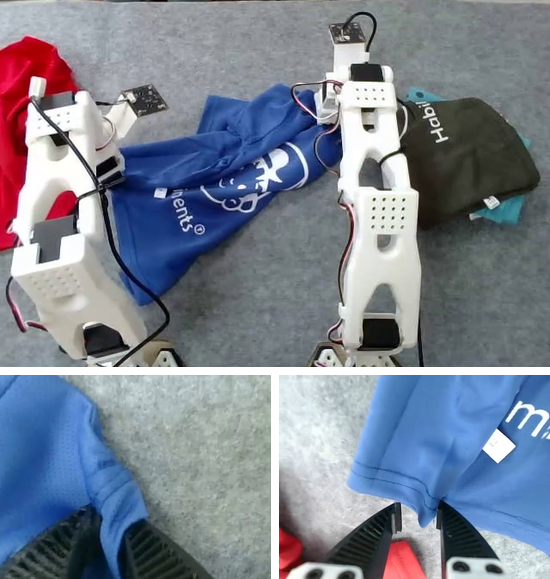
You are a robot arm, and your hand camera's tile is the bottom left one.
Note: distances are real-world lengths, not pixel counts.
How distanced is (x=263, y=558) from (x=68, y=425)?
0.292 feet

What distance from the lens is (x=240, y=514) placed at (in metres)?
0.13

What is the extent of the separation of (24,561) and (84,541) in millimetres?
22

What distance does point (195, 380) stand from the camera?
4.88 inches

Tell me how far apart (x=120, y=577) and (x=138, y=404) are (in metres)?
0.06

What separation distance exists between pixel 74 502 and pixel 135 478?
0.081ft

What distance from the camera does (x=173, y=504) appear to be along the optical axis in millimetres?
133

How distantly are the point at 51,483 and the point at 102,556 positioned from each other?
0.108 ft

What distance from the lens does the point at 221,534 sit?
13.5cm

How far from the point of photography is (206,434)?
12.7 cm

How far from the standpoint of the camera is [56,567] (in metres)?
0.10

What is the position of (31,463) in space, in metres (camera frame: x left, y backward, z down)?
(0.038, -0.129, -0.005)

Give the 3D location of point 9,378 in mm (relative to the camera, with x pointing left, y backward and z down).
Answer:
(43, -122, -34)

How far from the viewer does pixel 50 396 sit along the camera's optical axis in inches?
4.99

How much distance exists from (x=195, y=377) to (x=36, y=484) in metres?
0.07

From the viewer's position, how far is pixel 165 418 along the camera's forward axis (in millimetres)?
127

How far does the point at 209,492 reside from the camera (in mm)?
132

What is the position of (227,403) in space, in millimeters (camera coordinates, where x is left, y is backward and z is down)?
(-33, -125, -26)
